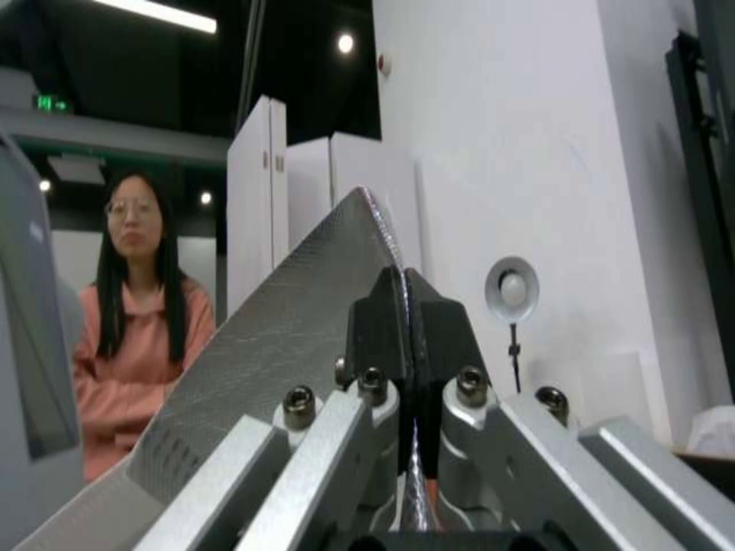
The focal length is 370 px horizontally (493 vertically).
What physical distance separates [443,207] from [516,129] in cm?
42.8

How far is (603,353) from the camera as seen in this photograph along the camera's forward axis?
0.974 metres

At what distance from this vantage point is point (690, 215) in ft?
3.307

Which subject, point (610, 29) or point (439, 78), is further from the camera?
point (439, 78)

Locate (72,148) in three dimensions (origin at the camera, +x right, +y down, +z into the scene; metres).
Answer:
(-2.927, -0.975, 3.652)

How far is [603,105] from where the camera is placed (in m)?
0.982

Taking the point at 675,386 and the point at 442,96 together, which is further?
the point at 442,96

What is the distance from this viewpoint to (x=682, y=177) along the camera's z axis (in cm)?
102.0

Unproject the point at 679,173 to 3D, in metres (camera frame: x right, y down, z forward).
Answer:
(0.850, -0.220, 1.019)

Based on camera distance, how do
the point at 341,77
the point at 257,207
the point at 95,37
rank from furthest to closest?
the point at 341,77 → the point at 95,37 → the point at 257,207

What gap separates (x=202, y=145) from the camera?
13.088 feet

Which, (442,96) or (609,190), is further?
(442,96)

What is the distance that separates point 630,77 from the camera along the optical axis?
39.55 inches

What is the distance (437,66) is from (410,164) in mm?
338

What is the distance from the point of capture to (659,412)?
2.758ft

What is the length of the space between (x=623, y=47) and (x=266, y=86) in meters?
3.813

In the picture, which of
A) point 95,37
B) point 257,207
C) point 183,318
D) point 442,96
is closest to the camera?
point 183,318

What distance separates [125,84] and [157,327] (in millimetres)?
3775

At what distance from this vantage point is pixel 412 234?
5.603 ft

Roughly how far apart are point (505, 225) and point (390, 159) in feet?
1.990

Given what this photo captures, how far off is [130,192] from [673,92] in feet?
4.684

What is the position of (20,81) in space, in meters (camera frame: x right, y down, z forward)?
(-3.433, -1.467, 3.656)

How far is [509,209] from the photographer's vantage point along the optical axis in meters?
1.274
